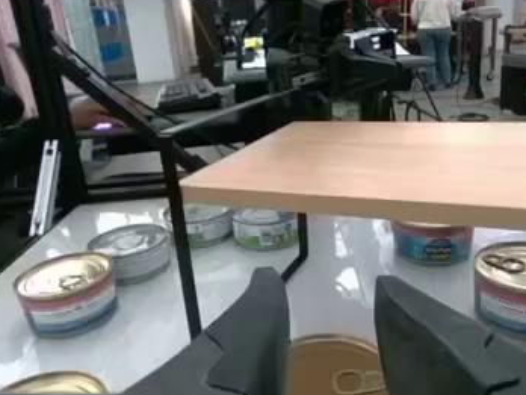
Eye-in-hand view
gripper lateral delta to the gold-lidded tin at 67,382	140 mm left
the salmon tin at 64,288 lateral side relative to the gripper	left
forward gripper travel left to the gold-lidded tin at 67,382	134 mm
the salmon tin at 64,288 ahead of fingertips along the gripper's axis	294 mm
gripper line to the gold-lidded tin at 67,382, vertical (wrist cam)	140 mm down
